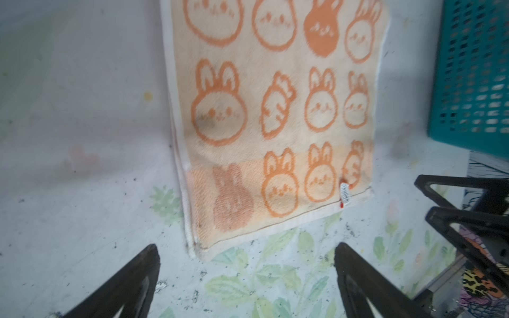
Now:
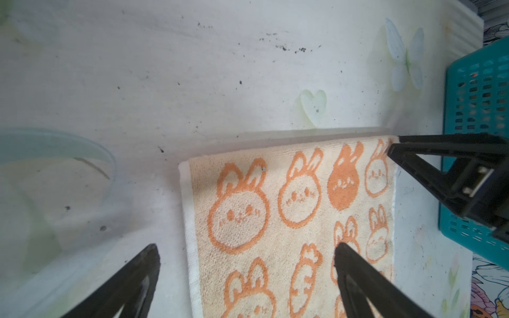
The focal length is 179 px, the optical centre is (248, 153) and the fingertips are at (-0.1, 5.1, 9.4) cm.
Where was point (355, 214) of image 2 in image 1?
[333, 67]
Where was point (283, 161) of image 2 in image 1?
out of view
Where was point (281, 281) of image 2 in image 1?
[253, 94]
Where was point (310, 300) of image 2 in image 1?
[283, 130]
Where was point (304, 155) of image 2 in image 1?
out of view
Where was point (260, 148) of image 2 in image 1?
out of view
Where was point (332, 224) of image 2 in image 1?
[307, 65]
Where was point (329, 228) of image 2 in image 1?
[303, 67]
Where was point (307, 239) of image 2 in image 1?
[280, 67]
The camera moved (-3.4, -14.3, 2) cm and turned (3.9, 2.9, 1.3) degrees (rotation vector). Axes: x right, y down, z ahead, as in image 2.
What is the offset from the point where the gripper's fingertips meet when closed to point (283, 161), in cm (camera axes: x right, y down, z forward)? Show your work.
Same point in image 1: out of view, so can't triangulate
Estimated depth ≈ 14.8 cm
Right of the camera = (x − centre x) × depth ÷ focal length = (283 − 248) × 14.8 ÷ 179 = 2.9 cm
Down from the camera = (y − centre y) × depth ÷ focal length = (161 − 153) × 14.8 ÷ 179 = 0.7 cm
From the fingertips = (right, down, depth) − fingertips = (2.9, 0.7, 14.8) − (-0.1, 5.1, 9.4) = (3.0, -4.4, 5.4) cm
Between the fingers? no
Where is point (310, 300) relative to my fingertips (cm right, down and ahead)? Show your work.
Same point in image 1: (283, 130)
Lens distortion: small
Corrected for the turn = (283, 130) rotated by (-3.9, -2.9, -1.3) degrees = (273, 142)
Parallax in y = 142 − 300 = -158 px
Pixels from centre = 142 − 153 = -11 px
Depth = (focal length × move down − pixels from centre × move ahead) ÷ parallax = (179 × (-14.3) − (-11) × 2) ÷ (-158) = (-2559.7 − (-22)) ÷ (-158) = -2537.7 ÷ (-158) = 16.1 cm
Right of the camera ≈ 5.6 cm
Down from the camera ≈ 12.4 cm
From the fingertips = (right, down, depth) − fingertips = (5.6, 12.4, 16.1) − (-0.1, 5.1, 9.4) = (5.7, 7.3, 6.7) cm
Between the fingers? no
